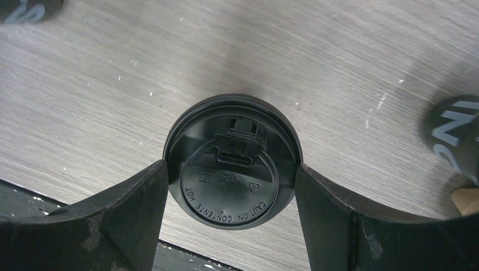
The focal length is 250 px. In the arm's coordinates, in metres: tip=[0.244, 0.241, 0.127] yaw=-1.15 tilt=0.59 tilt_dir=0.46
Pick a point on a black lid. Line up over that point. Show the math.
Black lid: pixel (233, 155)
Spot straight below the gripper: (231, 168)
Gap right in the image ≈ 0.001 m
Gap up in the image ≈ 0.010 m
Image right, in the arm's axes = (cos(yaw), sin(yaw)) = (cos(-1.15), sin(-1.15)) = (0.408, -0.913)
Image up, in the arm's axes = (-sin(yaw), cos(yaw)) = (0.913, 0.408)
Move = gap right * image right + gap up * image up = 0.001 * (0.408, -0.913) + 0.010 * (0.913, 0.408) = (0.010, 0.003) m
Goal = tip + move = (0.244, 0.241) + (0.010, 0.003) = (0.254, 0.244) m
Length of the move = sqrt(0.010^2 + 0.003^2) = 0.010 m
Lined up before the move (within 0.02 m)? 0.010 < 0.02, so yes
